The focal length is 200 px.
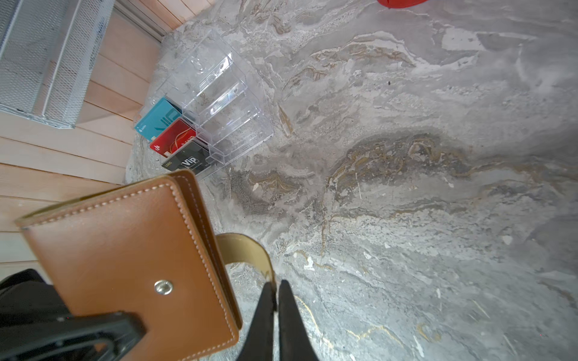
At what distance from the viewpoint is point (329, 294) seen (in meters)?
0.200

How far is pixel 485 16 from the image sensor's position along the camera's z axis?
176 millimetres

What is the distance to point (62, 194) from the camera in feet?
1.704

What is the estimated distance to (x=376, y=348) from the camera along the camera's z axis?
0.561 ft

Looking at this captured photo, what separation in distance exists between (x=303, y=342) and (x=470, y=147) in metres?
0.196

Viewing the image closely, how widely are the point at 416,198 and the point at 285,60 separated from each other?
24.5 centimetres

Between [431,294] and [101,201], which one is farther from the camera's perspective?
[431,294]

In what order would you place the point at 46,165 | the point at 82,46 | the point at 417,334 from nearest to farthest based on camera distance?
the point at 417,334, the point at 82,46, the point at 46,165

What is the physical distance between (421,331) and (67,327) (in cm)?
22.8

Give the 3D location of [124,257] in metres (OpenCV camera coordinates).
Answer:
(-0.073, 0.037, 0.098)

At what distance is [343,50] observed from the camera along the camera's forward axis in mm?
248

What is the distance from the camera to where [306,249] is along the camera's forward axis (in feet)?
0.735

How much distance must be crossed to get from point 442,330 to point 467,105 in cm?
17.0

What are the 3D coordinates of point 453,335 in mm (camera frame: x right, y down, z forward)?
(131, 108, 148)

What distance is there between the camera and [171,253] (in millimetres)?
101

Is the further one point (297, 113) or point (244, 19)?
point (244, 19)

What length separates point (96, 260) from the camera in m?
0.096

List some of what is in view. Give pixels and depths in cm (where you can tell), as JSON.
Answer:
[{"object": "unsnapped strap", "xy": [247, 250]}, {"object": "grey marble counter", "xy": [407, 218], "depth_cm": 17.8}]
